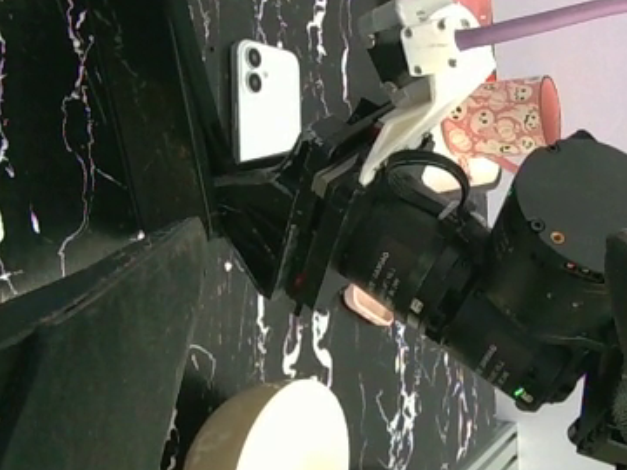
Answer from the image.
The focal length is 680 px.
Looking at the image, is the phone situated on the gripper's left or right?
Answer:
left
With 100 millimetres more along my pointing direction, would I still be short of the phone?
Answer:
yes
